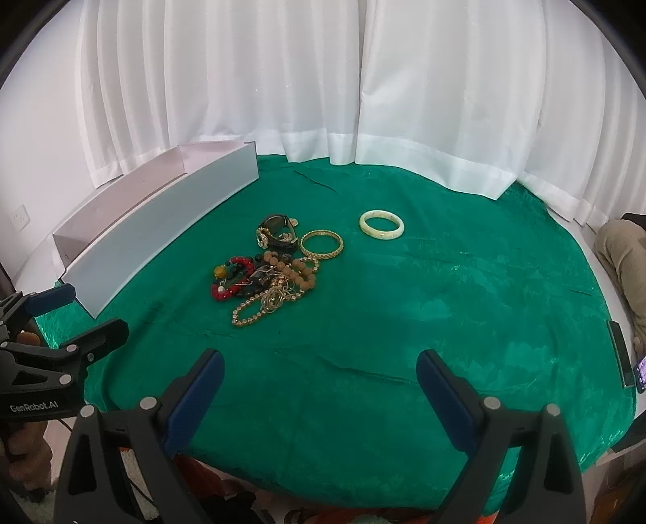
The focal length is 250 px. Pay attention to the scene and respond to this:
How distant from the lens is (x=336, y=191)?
1.676 feet

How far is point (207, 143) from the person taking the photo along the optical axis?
1.674ft

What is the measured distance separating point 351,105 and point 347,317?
524mm

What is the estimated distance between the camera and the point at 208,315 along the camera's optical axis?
289 millimetres

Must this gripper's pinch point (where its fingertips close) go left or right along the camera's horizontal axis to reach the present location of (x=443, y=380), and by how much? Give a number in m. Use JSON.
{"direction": "right", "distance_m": 0.046}

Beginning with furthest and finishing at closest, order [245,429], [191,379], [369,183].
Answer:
[369,183]
[245,429]
[191,379]

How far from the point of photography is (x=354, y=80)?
45.5 centimetres

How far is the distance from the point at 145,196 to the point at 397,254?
26.36 inches

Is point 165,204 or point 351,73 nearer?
point 165,204

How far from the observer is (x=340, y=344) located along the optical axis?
0.26 metres

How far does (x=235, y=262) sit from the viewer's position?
0.34m

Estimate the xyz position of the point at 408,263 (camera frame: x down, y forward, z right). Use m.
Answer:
(-0.020, 0.349, 0.131)

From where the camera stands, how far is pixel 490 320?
27.2cm

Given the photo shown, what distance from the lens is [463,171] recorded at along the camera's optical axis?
499mm

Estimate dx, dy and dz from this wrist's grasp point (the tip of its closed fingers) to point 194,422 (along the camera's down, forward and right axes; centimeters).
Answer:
(1.8, -5.7, -4.7)

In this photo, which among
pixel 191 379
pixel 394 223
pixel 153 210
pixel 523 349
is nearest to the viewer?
pixel 191 379

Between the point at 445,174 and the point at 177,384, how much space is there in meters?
0.66

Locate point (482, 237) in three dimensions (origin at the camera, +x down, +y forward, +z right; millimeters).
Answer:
(-75, 395, 310)

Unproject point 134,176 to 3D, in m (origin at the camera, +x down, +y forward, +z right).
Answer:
(-0.273, 0.495, -0.502)

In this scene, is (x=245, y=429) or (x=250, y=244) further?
(x=250, y=244)

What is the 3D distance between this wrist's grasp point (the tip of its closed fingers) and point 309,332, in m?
0.15

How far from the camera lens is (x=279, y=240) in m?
0.37

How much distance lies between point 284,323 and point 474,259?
0.32 metres

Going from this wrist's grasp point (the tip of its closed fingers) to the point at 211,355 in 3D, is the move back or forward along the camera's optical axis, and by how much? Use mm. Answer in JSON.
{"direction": "back", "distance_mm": 32}

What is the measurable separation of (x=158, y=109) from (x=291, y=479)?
3.316 ft

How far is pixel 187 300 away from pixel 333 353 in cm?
20.7

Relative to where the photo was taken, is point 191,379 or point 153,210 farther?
point 153,210
